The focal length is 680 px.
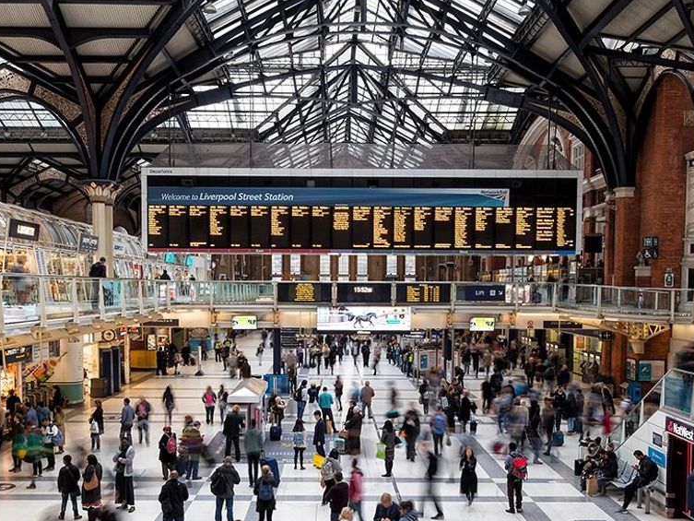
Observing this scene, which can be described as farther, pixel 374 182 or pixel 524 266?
pixel 524 266

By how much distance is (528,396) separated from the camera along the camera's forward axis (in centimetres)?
2345

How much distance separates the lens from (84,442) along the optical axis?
18695mm

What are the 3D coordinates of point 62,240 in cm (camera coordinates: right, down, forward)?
(-1225, -86, 2913)

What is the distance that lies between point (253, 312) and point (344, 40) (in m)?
13.3

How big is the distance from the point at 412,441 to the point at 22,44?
17357 mm

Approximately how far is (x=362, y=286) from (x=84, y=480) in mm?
13361

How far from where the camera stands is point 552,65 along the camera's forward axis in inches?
1001

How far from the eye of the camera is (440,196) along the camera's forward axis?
22386mm

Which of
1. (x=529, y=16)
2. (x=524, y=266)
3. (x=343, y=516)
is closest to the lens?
(x=343, y=516)

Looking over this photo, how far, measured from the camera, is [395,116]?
40.0 meters

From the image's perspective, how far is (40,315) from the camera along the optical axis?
13785 mm

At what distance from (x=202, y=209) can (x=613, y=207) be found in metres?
15.6

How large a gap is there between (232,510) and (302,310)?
12.7 meters

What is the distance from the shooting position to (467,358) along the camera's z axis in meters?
34.3

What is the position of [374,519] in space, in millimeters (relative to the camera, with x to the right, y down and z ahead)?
(426, 4020, 10523)

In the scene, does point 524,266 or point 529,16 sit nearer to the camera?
point 529,16

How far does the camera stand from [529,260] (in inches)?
1465

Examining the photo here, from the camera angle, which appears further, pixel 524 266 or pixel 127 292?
pixel 524 266

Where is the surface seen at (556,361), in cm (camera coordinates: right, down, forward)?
(964, 465, 3161)

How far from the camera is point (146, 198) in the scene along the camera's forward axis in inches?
862

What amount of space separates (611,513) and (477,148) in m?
13.8

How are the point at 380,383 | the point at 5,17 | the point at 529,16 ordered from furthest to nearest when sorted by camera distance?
the point at 380,383, the point at 529,16, the point at 5,17
